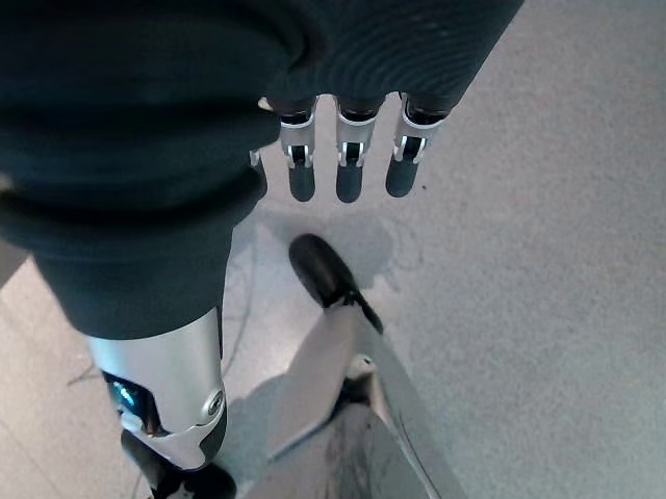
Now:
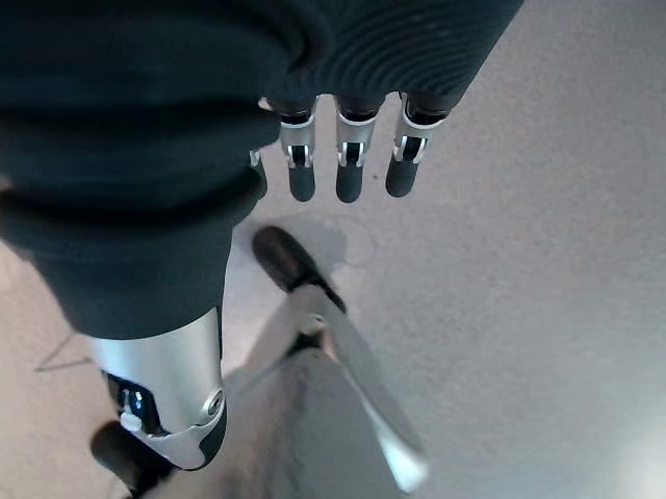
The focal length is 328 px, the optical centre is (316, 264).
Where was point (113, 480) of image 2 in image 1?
[139, 476]
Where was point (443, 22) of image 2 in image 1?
on the gripper
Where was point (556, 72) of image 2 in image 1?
[641, 75]
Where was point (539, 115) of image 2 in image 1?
[621, 124]
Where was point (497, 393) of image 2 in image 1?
[552, 438]
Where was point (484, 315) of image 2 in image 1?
[542, 348]
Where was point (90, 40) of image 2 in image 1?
on the gripper
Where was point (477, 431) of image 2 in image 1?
[524, 478]
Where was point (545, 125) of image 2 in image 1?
[628, 134]
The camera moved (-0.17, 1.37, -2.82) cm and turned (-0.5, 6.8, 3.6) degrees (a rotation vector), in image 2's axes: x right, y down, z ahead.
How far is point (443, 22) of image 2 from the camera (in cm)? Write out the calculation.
In image 1: it moves with the camera, so can't triangulate
Depth by eye ≈ 6.8 cm
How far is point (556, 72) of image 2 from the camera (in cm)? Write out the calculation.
In image 1: (641, 75)
Lens distortion: small
Without the rotation = (641, 75) rotated by (0.5, -6.8, -3.6) degrees = (562, 73)
Disparity in x = 562 − 556 = 6 px, too small to triangulate
Depth by eye ≈ 53.6 cm
